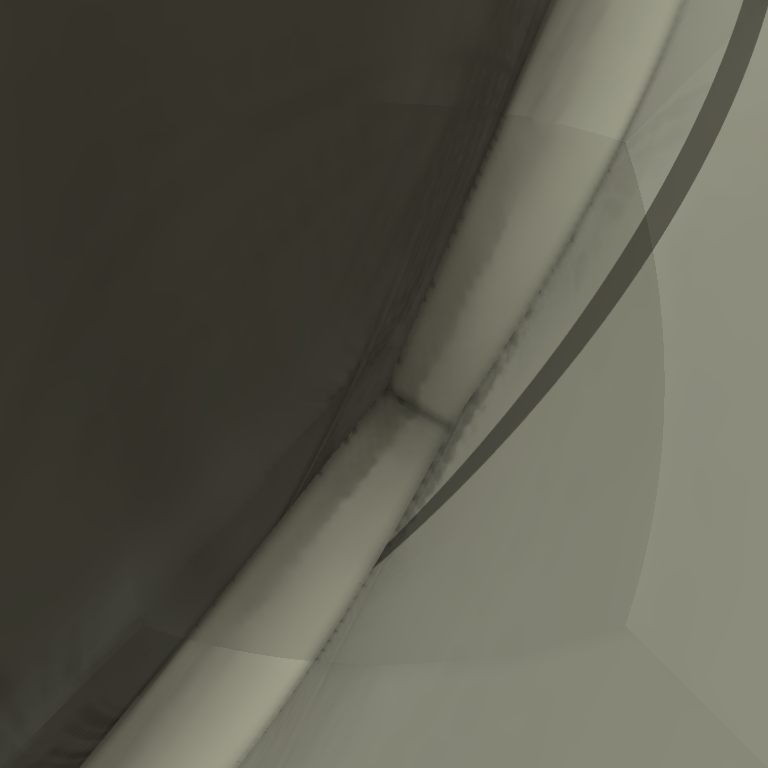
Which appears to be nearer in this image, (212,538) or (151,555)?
(151,555)

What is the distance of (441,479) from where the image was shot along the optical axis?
16.32 inches

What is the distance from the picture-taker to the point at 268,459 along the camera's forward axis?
32.0 cm

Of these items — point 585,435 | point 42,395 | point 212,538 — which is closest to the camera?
point 42,395

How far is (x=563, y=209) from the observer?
0.409 metres

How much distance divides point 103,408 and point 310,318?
0.158 meters

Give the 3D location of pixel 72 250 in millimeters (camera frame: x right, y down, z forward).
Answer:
(-87, -37, 68)

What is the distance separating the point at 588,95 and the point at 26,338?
22.03 inches

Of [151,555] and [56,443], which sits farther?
[151,555]

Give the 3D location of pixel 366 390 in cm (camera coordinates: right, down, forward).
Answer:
(-2.8, 1.1, 58.0)

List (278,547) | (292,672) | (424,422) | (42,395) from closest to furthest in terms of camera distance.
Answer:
(42,395)
(292,672)
(278,547)
(424,422)

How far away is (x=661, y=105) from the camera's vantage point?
17.6cm

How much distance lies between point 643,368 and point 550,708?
0.103 meters

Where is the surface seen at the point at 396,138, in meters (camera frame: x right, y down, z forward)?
(0.008, -0.160, 0.194)

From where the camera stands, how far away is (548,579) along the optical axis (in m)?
0.085

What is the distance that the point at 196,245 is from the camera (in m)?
0.114

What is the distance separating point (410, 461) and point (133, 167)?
0.630 meters

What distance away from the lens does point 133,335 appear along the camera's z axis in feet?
0.354

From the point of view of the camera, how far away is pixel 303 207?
16.1cm

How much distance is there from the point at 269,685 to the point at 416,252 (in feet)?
1.919

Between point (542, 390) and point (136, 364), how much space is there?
0.721 ft

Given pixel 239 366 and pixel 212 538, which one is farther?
pixel 212 538

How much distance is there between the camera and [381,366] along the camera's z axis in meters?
0.585
